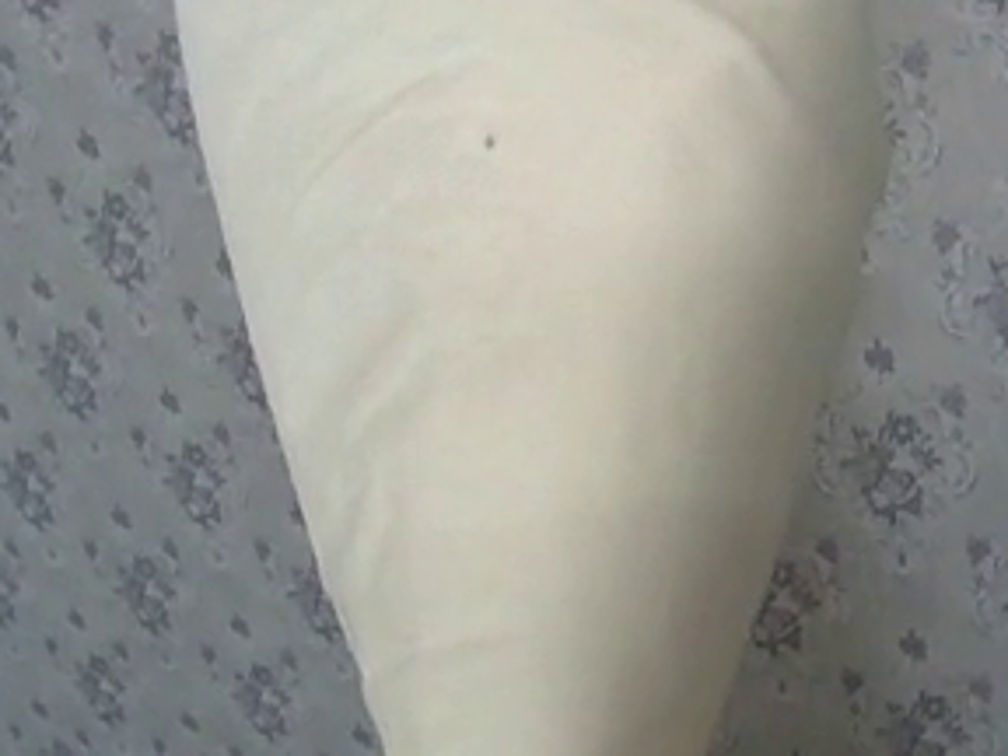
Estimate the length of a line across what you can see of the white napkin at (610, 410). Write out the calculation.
Actual span: about 2.8 cm
Endpoints: (300, 486), (830, 357)
Span in the image = sqrt((830 - 300)^2 + (486 - 357)^2) = 545 px
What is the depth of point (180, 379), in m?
0.674
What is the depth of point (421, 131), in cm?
6.7
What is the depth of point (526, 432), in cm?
6.2
